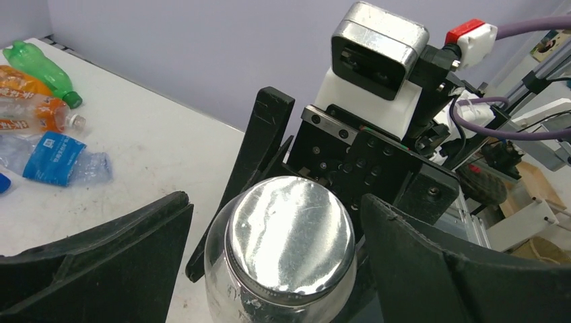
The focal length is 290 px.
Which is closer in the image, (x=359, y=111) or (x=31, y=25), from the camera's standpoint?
(x=359, y=111)

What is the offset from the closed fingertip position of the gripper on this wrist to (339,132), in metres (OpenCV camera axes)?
(0.040, -0.037, 0.033)

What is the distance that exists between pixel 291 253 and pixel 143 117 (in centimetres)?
65.2

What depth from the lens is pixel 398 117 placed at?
0.556ft

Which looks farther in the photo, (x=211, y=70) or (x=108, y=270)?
(x=211, y=70)

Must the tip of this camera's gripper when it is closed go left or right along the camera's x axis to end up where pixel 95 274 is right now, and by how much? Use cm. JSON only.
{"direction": "left", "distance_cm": 4.4}

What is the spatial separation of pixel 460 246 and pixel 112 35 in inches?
33.83

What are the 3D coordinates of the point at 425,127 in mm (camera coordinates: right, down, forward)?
(112, -30, 230)

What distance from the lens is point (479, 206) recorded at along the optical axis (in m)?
1.416

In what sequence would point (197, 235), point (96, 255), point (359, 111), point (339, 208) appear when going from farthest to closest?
point (197, 235) → point (359, 111) → point (339, 208) → point (96, 255)

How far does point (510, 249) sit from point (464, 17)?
212.2cm

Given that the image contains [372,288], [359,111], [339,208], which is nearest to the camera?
[339,208]

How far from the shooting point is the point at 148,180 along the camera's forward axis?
55.9 centimetres

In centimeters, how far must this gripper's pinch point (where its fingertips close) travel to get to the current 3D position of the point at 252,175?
3.4

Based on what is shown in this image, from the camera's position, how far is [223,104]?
0.775 metres

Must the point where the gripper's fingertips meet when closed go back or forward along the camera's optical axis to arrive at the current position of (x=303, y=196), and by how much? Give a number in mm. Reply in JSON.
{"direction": "back", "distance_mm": 22}

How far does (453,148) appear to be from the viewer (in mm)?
476

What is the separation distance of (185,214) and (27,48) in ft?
2.262

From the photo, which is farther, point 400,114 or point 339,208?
point 400,114

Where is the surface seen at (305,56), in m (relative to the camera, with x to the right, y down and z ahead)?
(0.048, -0.244, 0.650)

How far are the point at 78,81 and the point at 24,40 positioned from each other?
0.180 m

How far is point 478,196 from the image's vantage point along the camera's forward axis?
1319 mm

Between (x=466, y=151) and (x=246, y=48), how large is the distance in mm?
494

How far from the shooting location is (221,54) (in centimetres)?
68.6

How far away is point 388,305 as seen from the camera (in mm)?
105

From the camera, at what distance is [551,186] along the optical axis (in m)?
2.172

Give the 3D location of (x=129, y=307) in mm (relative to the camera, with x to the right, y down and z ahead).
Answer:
(-48, 45, 91)
